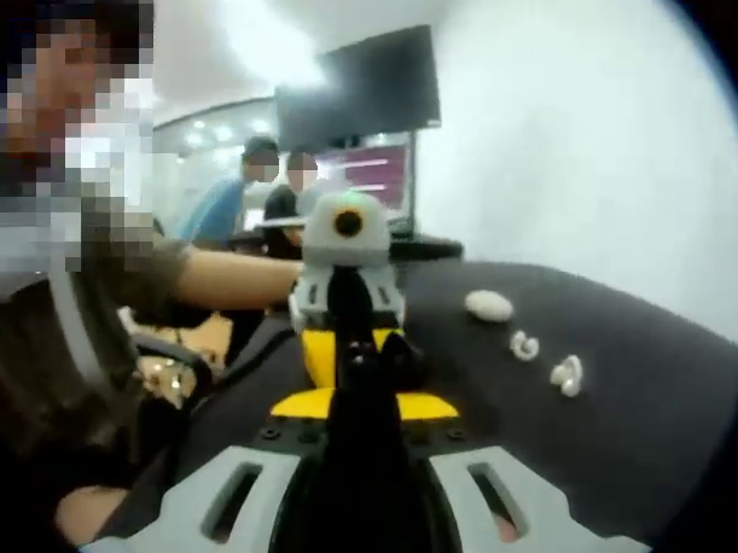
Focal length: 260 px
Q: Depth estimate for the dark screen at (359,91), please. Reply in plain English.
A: The camera is 0.646 m from the dark screen at (359,91).
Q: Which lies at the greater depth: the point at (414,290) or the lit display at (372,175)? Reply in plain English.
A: The lit display at (372,175) lies farther out.
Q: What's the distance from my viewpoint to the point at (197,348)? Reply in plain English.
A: 1.531 m.
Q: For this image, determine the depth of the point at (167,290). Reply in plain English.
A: Estimated at 0.260 m.
